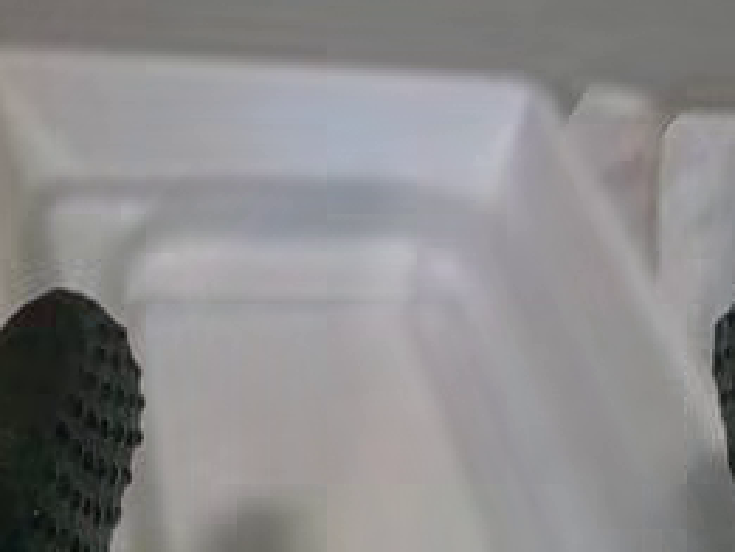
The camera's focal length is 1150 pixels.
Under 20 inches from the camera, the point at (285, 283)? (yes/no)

yes

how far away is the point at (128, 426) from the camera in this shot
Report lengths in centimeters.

~9.9 centimeters

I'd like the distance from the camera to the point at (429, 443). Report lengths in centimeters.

~19.9 centimeters

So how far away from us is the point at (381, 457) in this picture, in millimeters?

~195 millimeters

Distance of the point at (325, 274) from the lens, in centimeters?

~21.5 centimeters

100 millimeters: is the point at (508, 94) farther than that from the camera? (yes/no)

yes

